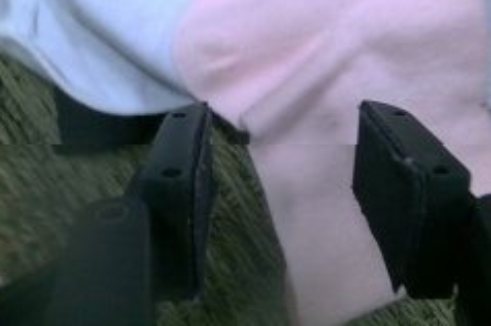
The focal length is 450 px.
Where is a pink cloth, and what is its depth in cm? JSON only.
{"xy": [335, 17], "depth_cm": 13.6}
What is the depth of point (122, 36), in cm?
14.3
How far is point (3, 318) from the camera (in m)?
0.058
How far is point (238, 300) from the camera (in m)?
0.170
